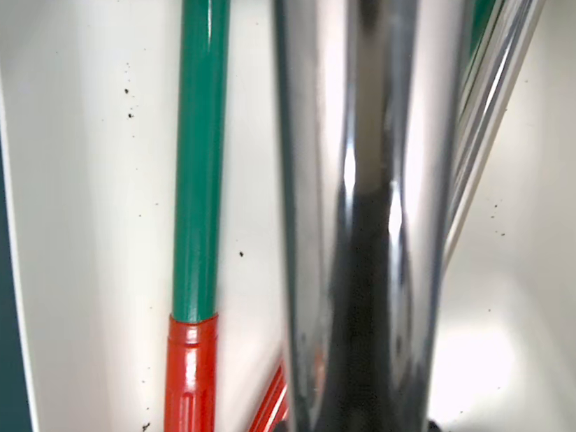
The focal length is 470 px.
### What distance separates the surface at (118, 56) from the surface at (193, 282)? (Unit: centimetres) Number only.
11.2

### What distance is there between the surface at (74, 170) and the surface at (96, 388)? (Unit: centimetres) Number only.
9.9

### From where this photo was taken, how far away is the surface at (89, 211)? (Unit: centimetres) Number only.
24.8

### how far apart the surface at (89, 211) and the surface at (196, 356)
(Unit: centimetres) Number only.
8.6

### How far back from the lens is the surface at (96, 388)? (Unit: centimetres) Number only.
24.7

